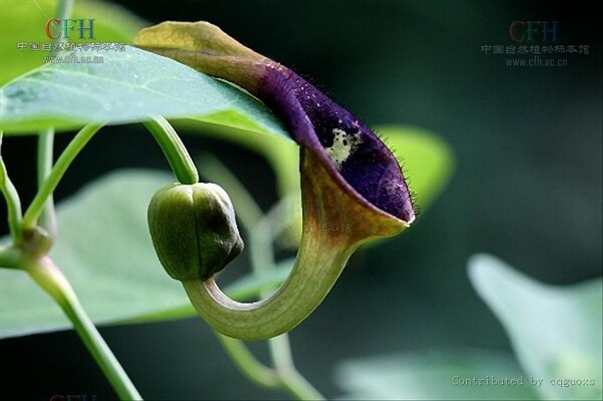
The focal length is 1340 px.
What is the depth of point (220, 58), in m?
0.147
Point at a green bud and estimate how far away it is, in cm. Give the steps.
Location: (194, 230)
Edge pixels: (175, 184), (210, 276)
Span in pixels = sqrt((210 - 175)**2 + (276 - 184)**2) = 98 px
Real span ~ 1.1 cm
Distance from the camera = focal length * real span / span in pixels = 1340 * 1.1 / 98 = 15.0 cm
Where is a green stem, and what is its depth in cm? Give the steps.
Location: (42, 177)
Edge pixels: (46, 130), (52, 238)
Span in pixels = sqrt((52 - 46)**2 + (238 - 130)**2) = 108 px
Real span ~ 1.5 cm
Distance from the camera = focal length * real span / span in pixels = 1340 * 1.5 / 108 = 18.6 cm
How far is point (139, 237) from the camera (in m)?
0.248
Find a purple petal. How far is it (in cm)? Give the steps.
Location: (337, 140)
Edge pixels: (265, 72), (413, 211)
Span in pixels = sqrt((413 - 265)**2 + (211 - 72)**2) = 203 px
Real span ~ 2.2 cm
Distance from the camera = focal length * real span / span in pixels = 1340 * 2.2 / 203 = 14.5 cm
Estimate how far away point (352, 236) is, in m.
0.143
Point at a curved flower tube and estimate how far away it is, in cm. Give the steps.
Location: (328, 181)
Edge pixels: (215, 26), (328, 292)
Span in pixels = sqrt((328 - 215)**2 + (292 - 26)**2) = 289 px
Real span ~ 3.1 cm
Distance from the camera = focal length * real span / span in pixels = 1340 * 3.1 / 289 = 14.4 cm
